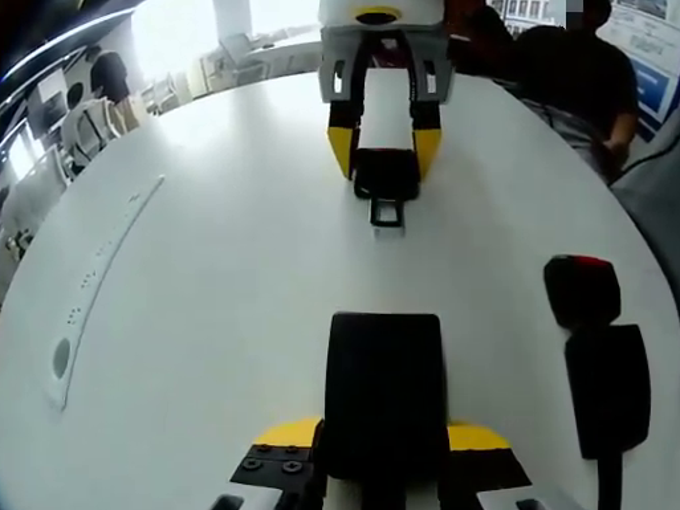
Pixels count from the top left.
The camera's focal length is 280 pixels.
does the spot at (286, 387) exceed 10 inches in distance from the camera
Answer:
nope
Looking at this photo, what's the depth of the spot at (503, 307) (inches)?
Answer:
around 5.8 inches
Can you tell how far the spot at (219, 245) is from the camera (inches)?
Answer:
around 8.2 inches
Need to know if the spot at (375, 73) is further from the camera than the spot at (598, 184).
Answer:
yep
What depth would a depth sensor at the camera report for the spot at (302, 417) (inches)?
Answer:
around 4.8 inches
How far is the spot at (375, 119) from where the picture was taken (inches)?
Answer:
around 13.0 inches
